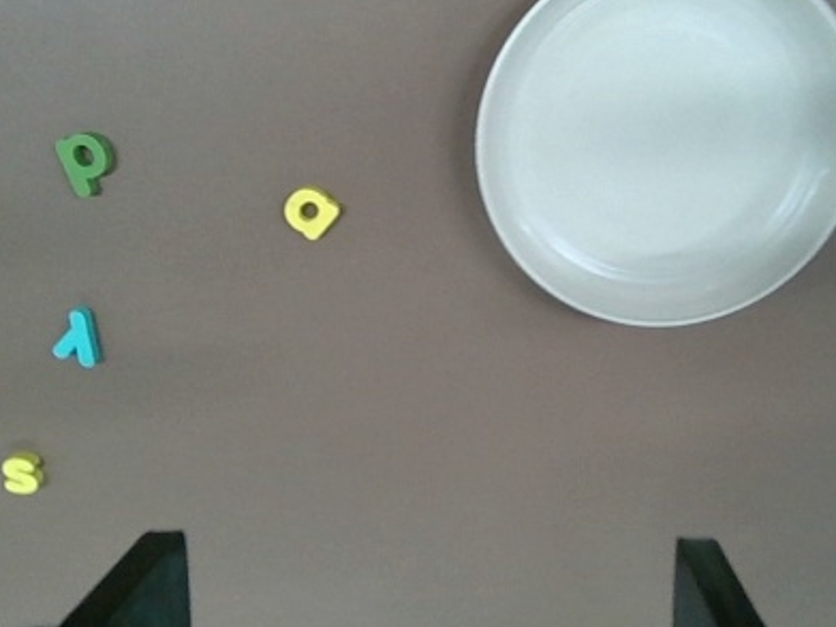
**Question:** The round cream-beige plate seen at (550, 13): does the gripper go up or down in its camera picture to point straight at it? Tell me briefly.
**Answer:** Up, in the camera frame.

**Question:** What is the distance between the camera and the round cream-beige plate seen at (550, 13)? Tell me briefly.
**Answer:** It's roughly 40.7 centimetres from the lens.

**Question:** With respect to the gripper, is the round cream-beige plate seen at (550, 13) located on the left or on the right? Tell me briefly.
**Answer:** Looks like right.

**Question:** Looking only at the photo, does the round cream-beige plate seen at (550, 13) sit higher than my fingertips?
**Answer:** Yes.

